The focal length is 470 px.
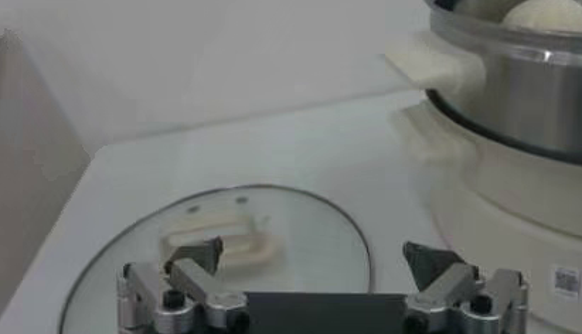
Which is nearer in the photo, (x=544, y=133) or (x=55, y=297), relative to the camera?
(x=544, y=133)

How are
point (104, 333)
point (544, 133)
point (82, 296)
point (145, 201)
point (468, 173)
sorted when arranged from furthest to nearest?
point (145, 201) → point (82, 296) → point (104, 333) → point (468, 173) → point (544, 133)

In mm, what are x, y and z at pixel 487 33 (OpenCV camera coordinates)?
(115, -78, 265)

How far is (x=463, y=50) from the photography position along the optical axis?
11.38 inches

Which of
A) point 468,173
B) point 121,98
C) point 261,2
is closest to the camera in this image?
point 468,173

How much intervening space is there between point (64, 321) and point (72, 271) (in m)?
0.07

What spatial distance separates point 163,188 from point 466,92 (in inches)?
16.01

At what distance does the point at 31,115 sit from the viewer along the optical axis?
69.9 cm

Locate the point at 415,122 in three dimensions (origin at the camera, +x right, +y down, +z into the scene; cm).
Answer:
(9.7, -3.5, 36.1)

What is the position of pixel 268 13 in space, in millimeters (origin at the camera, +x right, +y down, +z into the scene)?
(-32, -217, 647)

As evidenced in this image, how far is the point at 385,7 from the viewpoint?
655 millimetres

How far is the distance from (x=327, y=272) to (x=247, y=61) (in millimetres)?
370

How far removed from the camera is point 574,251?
0.960ft

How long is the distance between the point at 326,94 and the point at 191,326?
599mm

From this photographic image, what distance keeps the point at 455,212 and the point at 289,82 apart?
0.39 meters

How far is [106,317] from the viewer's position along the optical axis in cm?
41.7

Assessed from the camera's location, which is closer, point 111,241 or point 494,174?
point 494,174

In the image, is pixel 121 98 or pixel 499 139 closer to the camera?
pixel 499 139

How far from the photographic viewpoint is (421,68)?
29.4 centimetres

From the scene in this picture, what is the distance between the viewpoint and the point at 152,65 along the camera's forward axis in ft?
2.21

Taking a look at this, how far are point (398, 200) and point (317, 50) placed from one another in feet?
0.94

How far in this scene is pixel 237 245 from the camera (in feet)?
1.36

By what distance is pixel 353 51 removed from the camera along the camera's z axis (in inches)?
27.00
